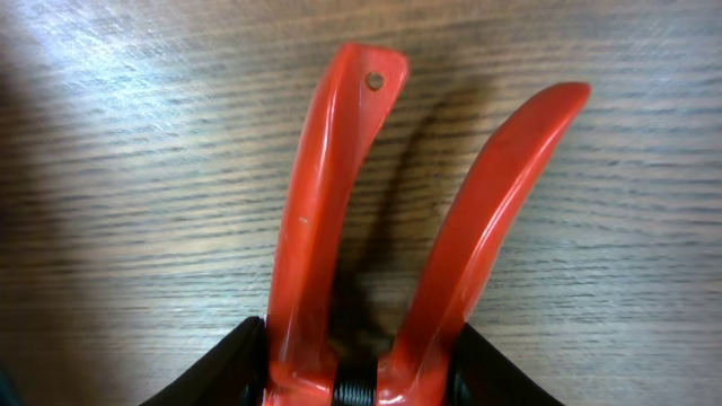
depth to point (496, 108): 8.3 centimetres
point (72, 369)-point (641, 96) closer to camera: point (641, 96)
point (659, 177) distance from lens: 8.5 centimetres
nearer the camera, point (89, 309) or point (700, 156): point (700, 156)
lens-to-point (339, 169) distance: 7.1 centimetres
